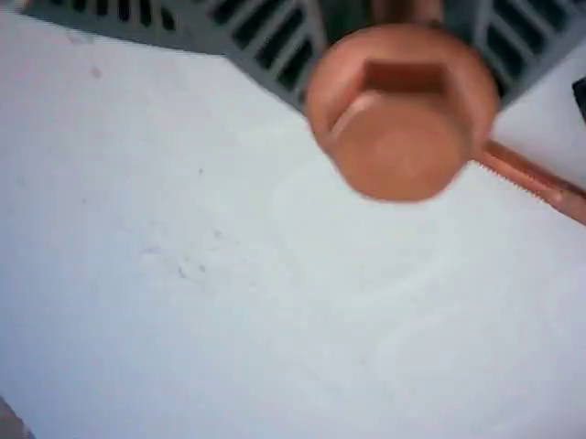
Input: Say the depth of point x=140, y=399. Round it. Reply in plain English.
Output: It's 23 cm away.
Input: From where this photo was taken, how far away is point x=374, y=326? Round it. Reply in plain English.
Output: About 26 cm.
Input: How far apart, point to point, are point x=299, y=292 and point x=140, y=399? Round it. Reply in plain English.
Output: Around 11 cm.
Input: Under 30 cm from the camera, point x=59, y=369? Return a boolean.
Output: True
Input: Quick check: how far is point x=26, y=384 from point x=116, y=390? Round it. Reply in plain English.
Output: approx 5 cm
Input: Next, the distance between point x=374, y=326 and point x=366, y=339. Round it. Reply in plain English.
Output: Around 1 cm.
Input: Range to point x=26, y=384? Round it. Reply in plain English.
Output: Around 23 cm.
